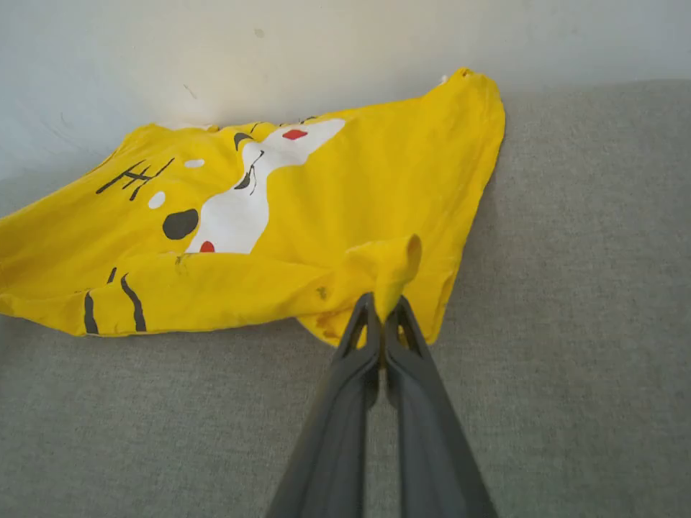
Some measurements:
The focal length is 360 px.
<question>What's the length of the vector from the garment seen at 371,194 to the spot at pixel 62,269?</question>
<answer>0.243 m</answer>
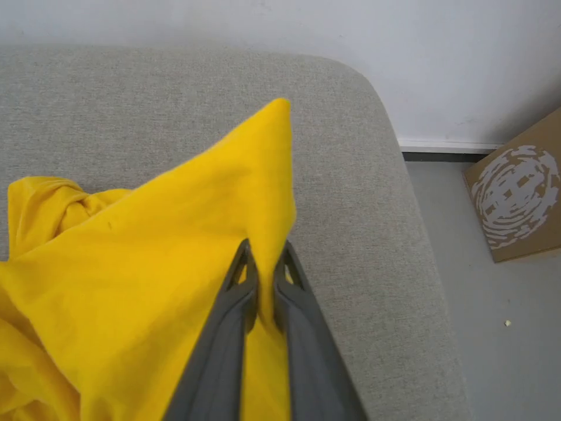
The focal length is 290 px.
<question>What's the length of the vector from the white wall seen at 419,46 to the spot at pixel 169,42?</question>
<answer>0.372 m</answer>
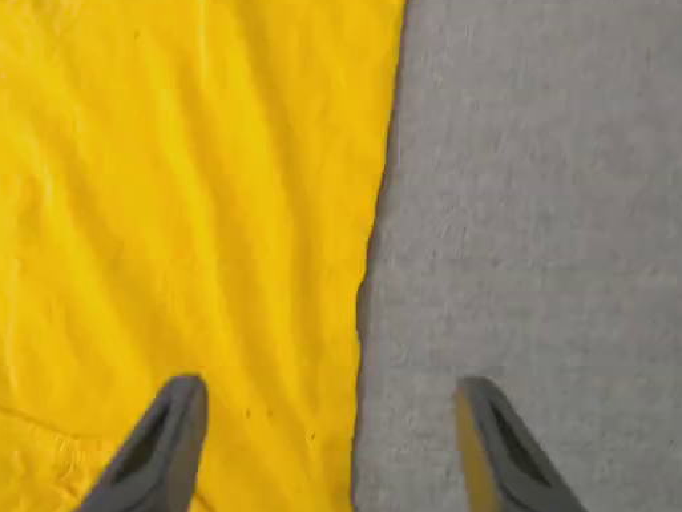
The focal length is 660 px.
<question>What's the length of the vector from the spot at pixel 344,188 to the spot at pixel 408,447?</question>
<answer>0.098 m</answer>
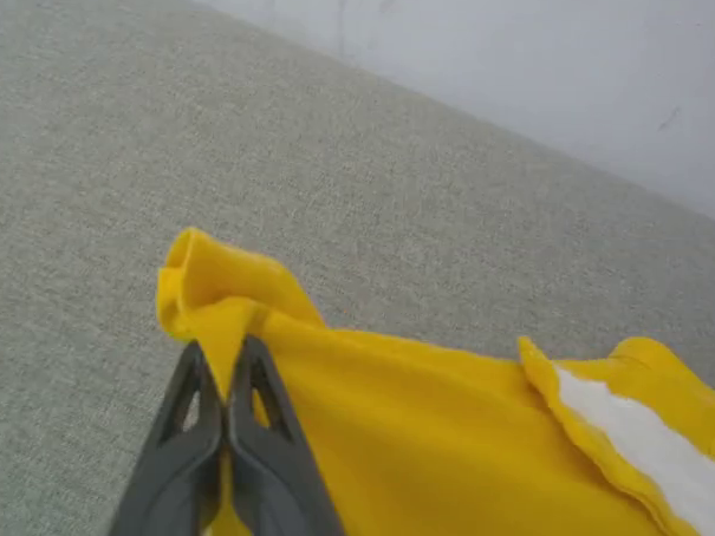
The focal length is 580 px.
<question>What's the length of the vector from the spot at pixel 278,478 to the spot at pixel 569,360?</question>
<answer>0.198 m</answer>
